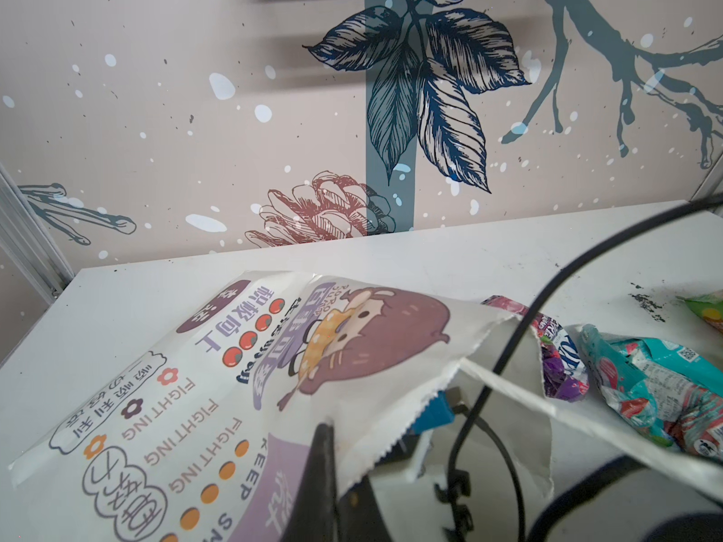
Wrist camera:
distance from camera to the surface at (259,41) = 38cm
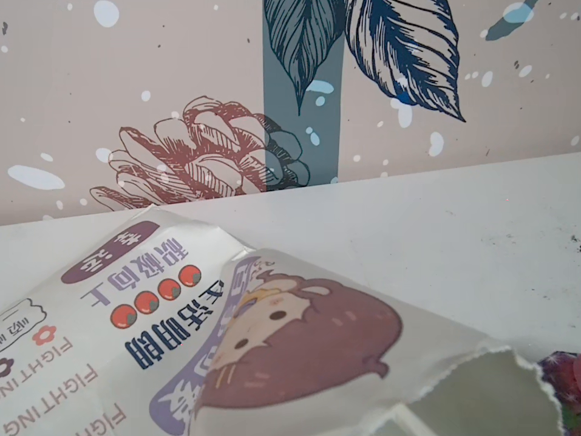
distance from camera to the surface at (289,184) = 53cm
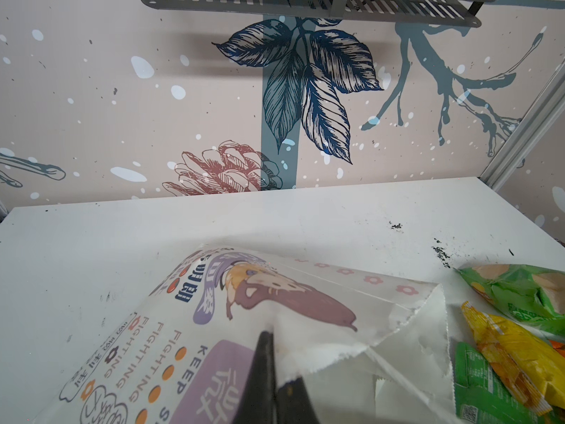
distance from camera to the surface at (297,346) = 9cm
